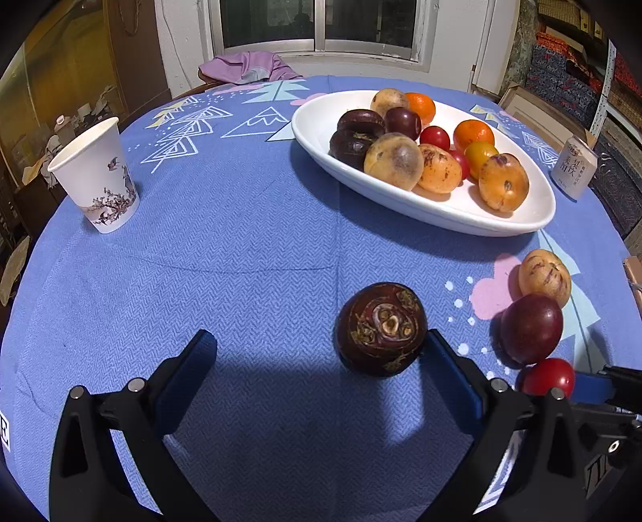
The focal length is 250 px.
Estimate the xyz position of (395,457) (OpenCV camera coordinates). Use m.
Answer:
(0.034, 0.084, 0.080)

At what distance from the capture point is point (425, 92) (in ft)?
1.22

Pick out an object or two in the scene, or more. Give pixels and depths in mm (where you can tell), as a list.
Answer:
- white oval dish (462, 217): 111 mm
- drink can (574, 167)
- paper cup (96, 177)
- tomato (548, 376)

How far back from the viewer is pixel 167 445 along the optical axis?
7.7 centimetres

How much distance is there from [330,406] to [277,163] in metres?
0.19

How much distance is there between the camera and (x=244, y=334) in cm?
11.4

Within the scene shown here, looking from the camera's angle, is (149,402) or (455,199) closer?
(149,402)

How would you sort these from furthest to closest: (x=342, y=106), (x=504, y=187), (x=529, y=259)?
(x=342, y=106)
(x=504, y=187)
(x=529, y=259)

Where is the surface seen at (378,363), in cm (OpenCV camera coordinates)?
(2.4, 3.9, 9.1)

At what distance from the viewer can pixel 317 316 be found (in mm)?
121

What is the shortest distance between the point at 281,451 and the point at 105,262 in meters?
0.18

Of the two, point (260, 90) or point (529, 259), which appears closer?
point (529, 259)

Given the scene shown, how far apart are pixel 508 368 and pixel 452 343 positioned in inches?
1.68

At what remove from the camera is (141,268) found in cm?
13.6

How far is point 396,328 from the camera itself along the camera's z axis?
0.310 ft

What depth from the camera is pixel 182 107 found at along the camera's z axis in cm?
33.7

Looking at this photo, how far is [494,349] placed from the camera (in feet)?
0.35

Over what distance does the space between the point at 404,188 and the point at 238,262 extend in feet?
0.35
